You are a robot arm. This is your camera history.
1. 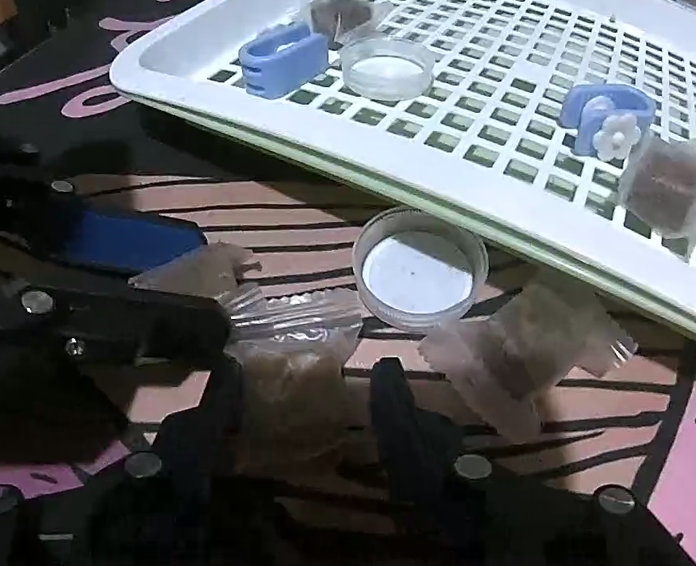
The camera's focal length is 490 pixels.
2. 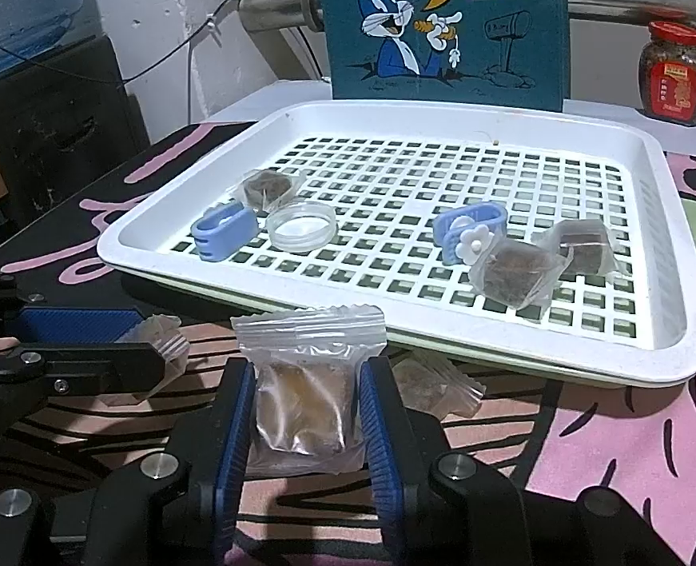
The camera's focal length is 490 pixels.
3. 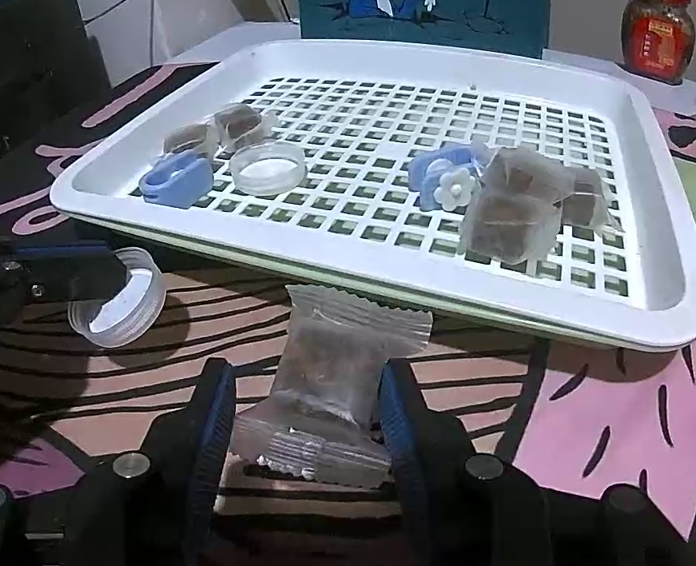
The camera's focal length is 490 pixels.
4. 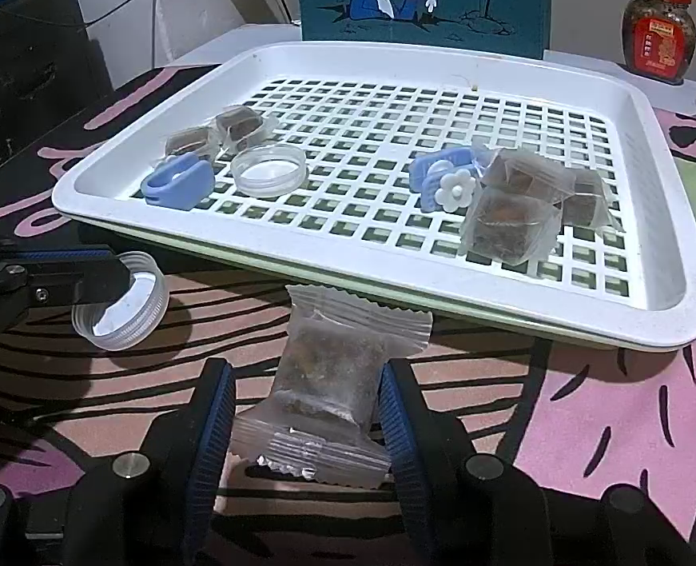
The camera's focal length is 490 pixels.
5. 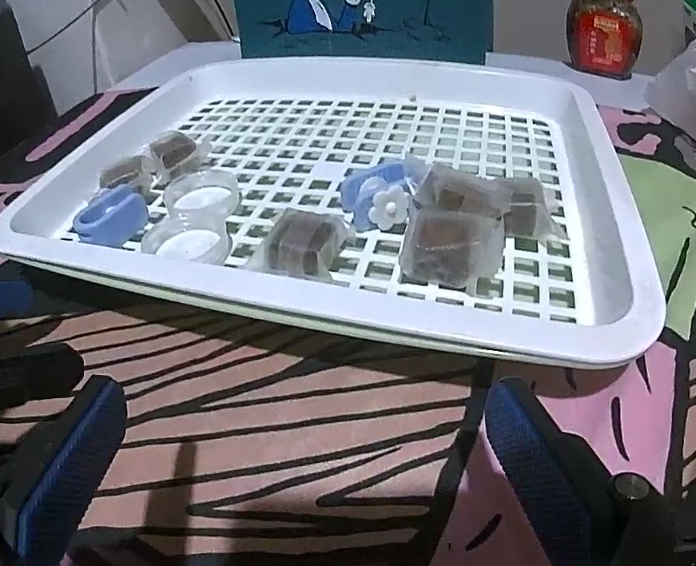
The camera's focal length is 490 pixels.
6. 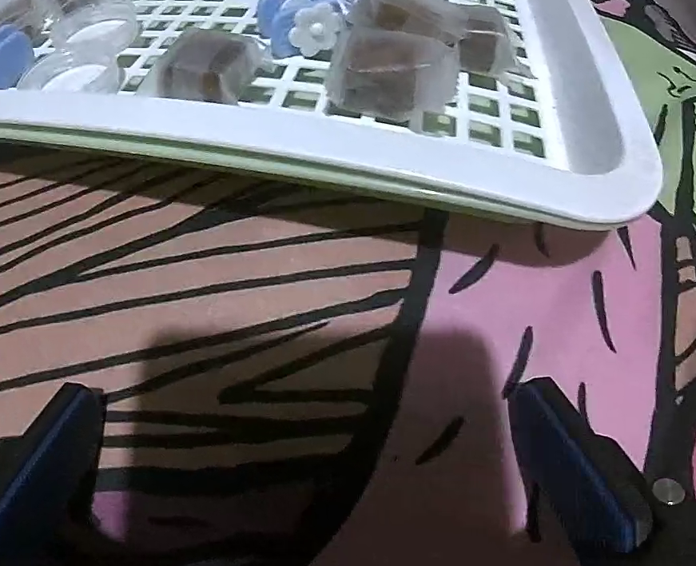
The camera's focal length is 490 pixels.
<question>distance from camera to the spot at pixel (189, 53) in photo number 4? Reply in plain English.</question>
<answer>I'd estimate 51.0 cm.</answer>
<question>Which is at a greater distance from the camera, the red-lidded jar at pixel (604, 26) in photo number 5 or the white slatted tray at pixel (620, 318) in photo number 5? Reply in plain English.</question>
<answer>The red-lidded jar is farther.</answer>
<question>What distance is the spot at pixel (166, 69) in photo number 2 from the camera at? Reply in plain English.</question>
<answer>56.4 cm or so.</answer>
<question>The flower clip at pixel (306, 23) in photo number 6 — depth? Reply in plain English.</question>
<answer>The depth is 15.9 cm.</answer>
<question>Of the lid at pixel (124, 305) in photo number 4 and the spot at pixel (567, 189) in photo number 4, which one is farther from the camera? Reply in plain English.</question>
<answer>The spot at pixel (567, 189) in photo number 4, by depth.</answer>
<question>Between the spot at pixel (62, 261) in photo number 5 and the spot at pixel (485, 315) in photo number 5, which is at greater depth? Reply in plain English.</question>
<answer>The spot at pixel (62, 261) in photo number 5 is more distant.</answer>
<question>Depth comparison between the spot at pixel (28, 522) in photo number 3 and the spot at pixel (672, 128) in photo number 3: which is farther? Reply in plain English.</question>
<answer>Farther: the spot at pixel (672, 128) in photo number 3</answer>
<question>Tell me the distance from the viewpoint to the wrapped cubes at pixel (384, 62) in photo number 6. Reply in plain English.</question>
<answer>The wrapped cubes at pixel (384, 62) in photo number 6 sits about 14.1 cm away.</answer>
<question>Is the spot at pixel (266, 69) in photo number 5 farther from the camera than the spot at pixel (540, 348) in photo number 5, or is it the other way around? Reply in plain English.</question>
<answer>The spot at pixel (266, 69) in photo number 5 is further away.</answer>
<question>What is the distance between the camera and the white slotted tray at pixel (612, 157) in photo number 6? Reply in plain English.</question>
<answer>Around 12.6 cm.</answer>
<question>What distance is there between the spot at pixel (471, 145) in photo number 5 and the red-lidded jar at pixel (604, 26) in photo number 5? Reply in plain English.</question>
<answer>I'd say 25.9 cm.</answer>
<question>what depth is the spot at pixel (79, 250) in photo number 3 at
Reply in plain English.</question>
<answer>16.7 cm, roughly.</answer>
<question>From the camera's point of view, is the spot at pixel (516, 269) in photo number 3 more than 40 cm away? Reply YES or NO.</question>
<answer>NO</answer>
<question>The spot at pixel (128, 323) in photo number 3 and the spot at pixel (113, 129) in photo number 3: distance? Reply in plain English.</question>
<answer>Looks like 26.6 cm.</answer>
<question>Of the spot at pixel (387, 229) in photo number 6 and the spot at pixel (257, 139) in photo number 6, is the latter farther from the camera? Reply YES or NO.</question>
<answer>NO</answer>
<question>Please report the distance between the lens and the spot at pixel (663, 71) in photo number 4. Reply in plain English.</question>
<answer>38.9 cm.</answer>
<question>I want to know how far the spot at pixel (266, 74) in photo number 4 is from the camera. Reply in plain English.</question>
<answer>Looks like 38.0 cm.</answer>
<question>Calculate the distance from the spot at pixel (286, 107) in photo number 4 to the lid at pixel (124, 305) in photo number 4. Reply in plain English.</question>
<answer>It comes to 21.6 cm.</answer>
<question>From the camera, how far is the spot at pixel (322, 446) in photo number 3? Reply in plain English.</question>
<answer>12.0 cm.</answer>
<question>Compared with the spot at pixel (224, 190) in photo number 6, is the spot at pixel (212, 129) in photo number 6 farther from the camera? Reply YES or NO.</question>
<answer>NO</answer>
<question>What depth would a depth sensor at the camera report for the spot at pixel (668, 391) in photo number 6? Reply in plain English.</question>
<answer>Looks like 11.9 cm.</answer>
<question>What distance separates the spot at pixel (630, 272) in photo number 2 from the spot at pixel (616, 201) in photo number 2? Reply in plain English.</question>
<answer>Close to 7.7 cm.</answer>
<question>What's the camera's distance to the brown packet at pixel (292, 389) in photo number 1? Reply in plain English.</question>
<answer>It's 12.2 cm away.</answer>
